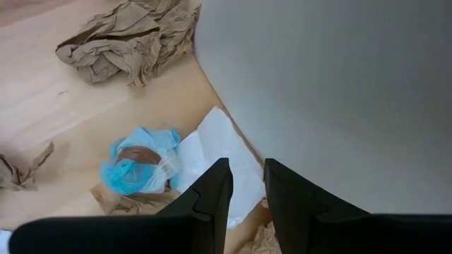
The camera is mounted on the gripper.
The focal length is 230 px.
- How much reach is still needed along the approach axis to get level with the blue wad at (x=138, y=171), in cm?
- 2.6 cm
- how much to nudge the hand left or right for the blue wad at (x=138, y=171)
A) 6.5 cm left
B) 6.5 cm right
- A
